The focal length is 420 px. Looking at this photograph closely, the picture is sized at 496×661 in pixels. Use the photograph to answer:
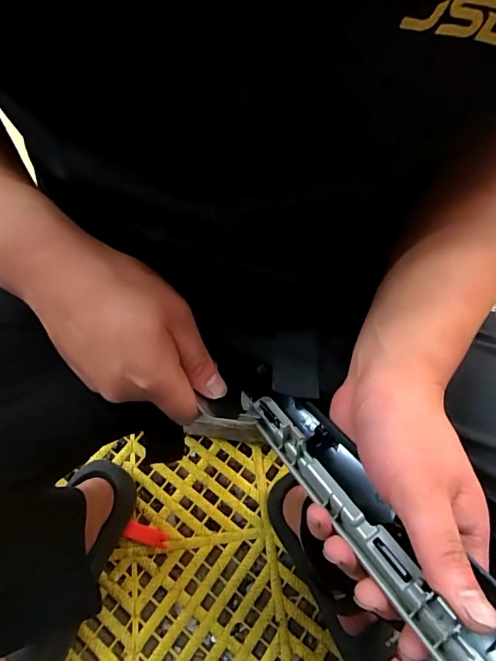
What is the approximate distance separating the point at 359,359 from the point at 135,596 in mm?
539

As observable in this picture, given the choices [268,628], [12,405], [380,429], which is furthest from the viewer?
[268,628]

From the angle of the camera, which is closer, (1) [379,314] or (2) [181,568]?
(1) [379,314]

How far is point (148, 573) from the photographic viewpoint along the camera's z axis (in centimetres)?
61.3

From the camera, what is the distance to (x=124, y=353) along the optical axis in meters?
0.24

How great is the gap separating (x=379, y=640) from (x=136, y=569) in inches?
13.34

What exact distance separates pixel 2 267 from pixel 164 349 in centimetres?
10.2

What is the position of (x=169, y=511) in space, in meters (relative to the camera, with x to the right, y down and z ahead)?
(-0.121, 0.277, 0.646)

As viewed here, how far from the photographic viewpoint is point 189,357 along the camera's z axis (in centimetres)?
26.7

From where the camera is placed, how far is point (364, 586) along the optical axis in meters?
0.21

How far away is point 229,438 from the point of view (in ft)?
2.27

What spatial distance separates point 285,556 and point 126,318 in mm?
538

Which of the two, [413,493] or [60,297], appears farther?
[60,297]

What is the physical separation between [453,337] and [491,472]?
0.08m

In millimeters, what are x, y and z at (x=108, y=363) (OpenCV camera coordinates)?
(-81, 19, 246)

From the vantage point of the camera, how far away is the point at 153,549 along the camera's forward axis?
2.048 ft

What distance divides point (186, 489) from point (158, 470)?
2.10 inches

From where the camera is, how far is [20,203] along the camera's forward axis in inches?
9.07

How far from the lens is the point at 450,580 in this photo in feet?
0.61

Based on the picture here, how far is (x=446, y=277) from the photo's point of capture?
260 mm

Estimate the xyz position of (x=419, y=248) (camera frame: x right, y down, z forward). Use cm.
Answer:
(11.2, -5.4, 27.5)

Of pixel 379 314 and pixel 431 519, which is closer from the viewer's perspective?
pixel 431 519

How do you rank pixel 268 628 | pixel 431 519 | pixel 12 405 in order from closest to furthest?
pixel 431 519, pixel 12 405, pixel 268 628
